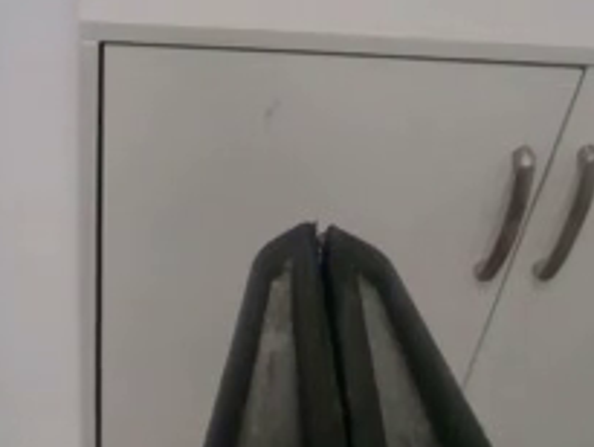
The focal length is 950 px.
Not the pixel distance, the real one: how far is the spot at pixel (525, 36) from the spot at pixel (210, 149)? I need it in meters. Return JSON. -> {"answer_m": 0.15}
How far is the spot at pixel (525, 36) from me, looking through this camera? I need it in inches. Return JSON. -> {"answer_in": 18}
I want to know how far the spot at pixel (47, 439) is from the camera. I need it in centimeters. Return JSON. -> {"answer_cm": 97}
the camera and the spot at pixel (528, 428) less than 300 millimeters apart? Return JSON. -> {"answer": false}
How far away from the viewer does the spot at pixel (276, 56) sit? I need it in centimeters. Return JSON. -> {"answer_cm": 42}
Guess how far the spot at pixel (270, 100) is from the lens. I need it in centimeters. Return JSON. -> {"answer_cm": 44}
